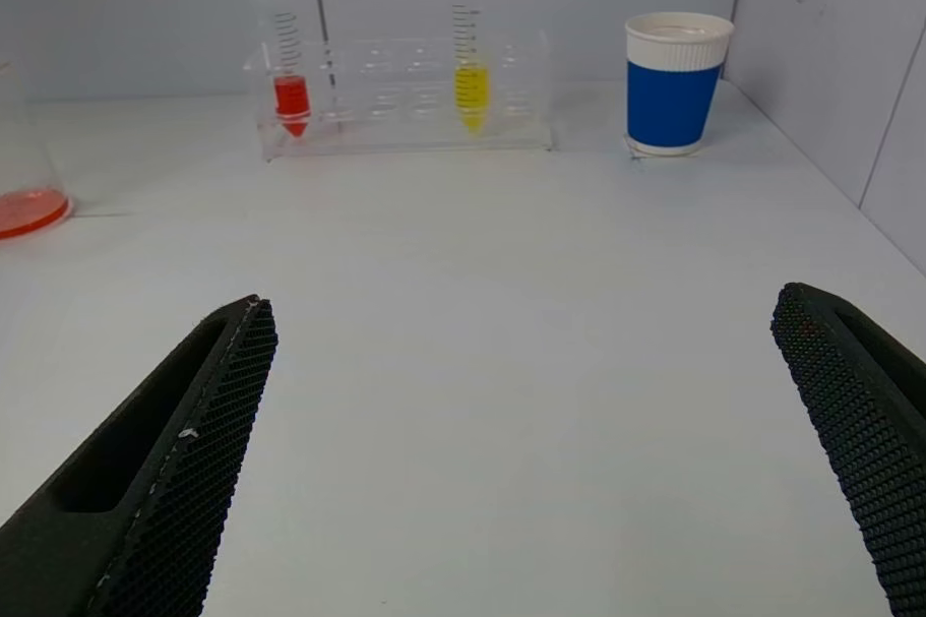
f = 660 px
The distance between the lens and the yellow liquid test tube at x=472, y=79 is 526 mm.
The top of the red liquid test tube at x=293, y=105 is 56 mm above the work surface.
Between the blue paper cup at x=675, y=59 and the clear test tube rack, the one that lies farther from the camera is the clear test tube rack.
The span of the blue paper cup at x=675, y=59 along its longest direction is 108 mm.
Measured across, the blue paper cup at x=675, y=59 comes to 64 mm.
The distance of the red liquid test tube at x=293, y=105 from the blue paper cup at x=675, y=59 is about 296 mm.
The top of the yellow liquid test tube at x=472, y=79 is 58 mm above the work surface.
